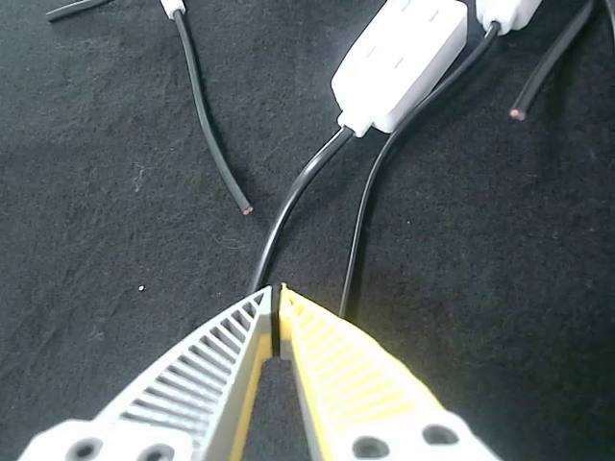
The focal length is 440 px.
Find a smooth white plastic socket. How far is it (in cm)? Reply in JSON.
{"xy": [413, 40], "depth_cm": 15.0}
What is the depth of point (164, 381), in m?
0.089
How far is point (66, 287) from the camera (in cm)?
19.6
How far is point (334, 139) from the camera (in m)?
0.162
